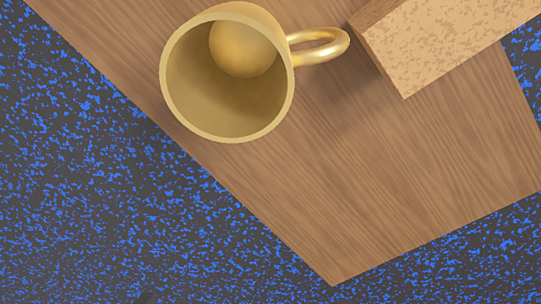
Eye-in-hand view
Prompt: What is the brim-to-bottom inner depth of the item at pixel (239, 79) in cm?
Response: 10.3

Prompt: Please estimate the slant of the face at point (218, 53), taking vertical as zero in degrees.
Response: 90

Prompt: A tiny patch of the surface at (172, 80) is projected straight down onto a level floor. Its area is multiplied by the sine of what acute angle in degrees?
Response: 0

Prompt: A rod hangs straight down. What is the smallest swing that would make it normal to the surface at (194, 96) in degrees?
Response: 88

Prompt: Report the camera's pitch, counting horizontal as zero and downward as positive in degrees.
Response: 59

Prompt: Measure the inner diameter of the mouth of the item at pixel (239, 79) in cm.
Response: 7.4

